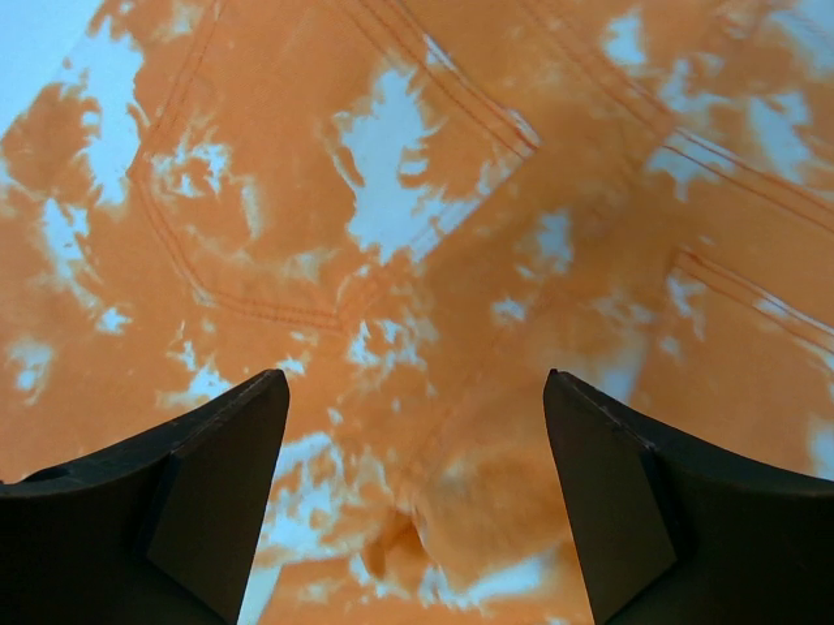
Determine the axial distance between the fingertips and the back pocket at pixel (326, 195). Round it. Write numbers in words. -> Eleven centimetres
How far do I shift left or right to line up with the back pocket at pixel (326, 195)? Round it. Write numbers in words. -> Left by four centimetres
